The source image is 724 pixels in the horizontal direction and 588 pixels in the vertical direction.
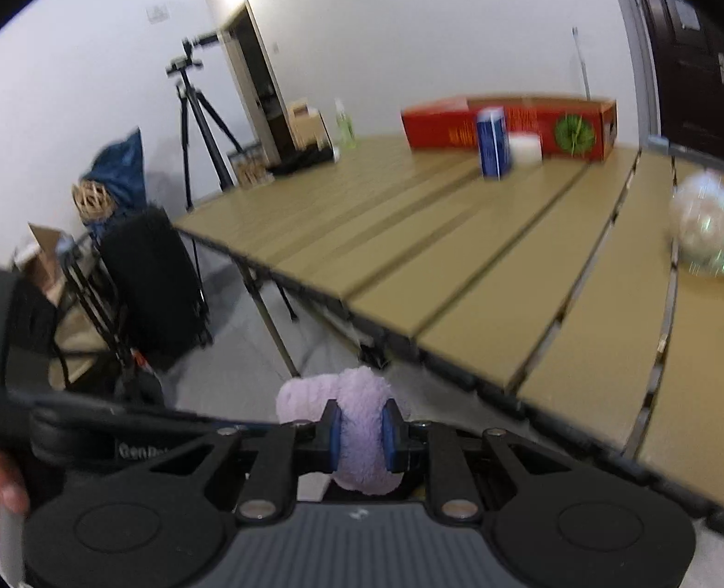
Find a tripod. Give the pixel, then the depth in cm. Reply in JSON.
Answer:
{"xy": [206, 138], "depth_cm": 104.9}

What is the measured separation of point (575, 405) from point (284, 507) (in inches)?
4.69

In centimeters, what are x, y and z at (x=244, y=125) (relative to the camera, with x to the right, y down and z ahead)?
(-54.8, -80.9, 142.0)

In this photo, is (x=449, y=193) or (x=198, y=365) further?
(x=198, y=365)

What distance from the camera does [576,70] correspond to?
3.615 feet

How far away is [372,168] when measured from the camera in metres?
0.52

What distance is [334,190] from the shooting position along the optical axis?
0.47 meters

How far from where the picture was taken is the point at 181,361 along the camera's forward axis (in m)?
1.15

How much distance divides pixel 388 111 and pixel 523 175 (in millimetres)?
2140

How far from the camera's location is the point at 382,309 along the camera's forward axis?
0.669 ft

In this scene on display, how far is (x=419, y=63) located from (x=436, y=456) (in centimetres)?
222.8

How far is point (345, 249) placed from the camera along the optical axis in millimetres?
286

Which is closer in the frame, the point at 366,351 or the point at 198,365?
the point at 366,351

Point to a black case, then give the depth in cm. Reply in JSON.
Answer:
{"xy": [151, 280], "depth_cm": 98.9}

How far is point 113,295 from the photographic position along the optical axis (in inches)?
38.15

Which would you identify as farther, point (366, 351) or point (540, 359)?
point (366, 351)

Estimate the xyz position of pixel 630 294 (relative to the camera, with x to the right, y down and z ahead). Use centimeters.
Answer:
(15.5, -0.4, 15.4)

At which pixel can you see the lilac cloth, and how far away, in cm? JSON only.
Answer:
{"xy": [359, 395], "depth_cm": 12.7}

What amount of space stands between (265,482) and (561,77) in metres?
1.83

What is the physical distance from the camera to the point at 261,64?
3.17m
